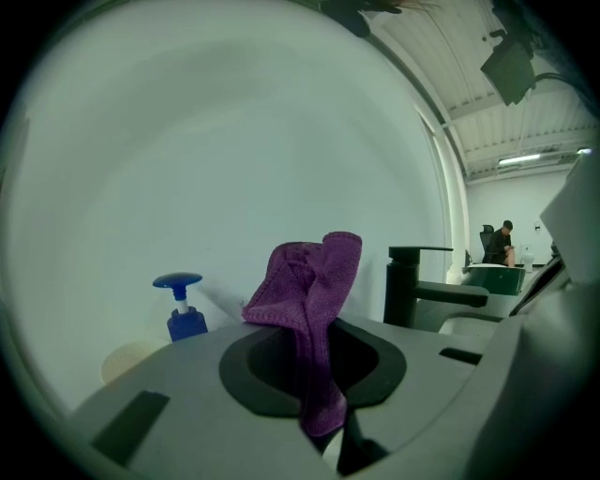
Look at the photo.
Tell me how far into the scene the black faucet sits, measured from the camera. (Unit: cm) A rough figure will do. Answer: 17 cm.
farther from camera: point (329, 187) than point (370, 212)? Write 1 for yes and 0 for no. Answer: 0
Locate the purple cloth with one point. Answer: (315, 300)
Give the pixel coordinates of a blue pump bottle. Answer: (183, 308)
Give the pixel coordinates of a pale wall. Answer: (234, 141)
